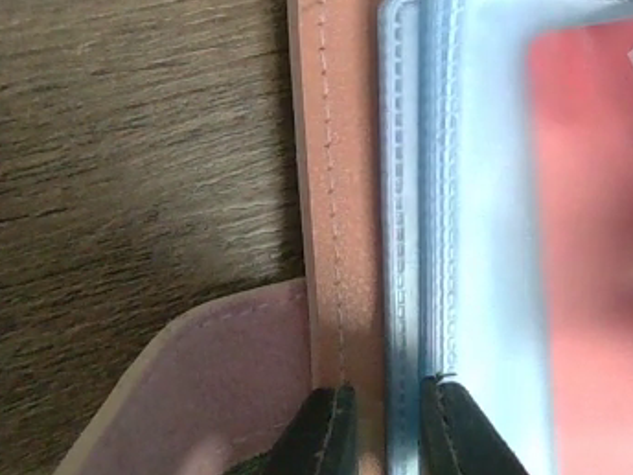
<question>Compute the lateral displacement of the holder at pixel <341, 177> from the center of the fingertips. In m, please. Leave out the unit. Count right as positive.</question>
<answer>-0.006</answer>
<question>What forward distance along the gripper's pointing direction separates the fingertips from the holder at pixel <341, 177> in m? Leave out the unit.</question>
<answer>0.009</answer>
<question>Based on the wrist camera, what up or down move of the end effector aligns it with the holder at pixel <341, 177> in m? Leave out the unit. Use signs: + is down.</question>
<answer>-0.032</answer>
